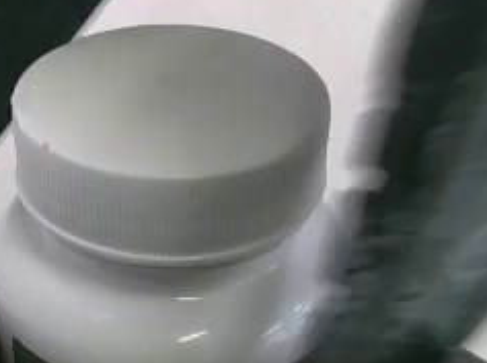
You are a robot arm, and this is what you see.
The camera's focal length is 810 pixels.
- How wide must the gripper open to fit around the small white round cap seen at (167,140)?
a) 0.072 meters b) 0.035 meters
- b
- Roughly how far is the white bottle seen at (163,240) from the small white round cap seen at (167,140) in the actual scene?
a) 0.011 meters b) 0.023 meters
- a
- Find the distance between the small white round cap seen at (167,140) and the camera.
a) 0.164 meters b) 0.089 meters c) 0.561 meters d) 0.303 meters
- b
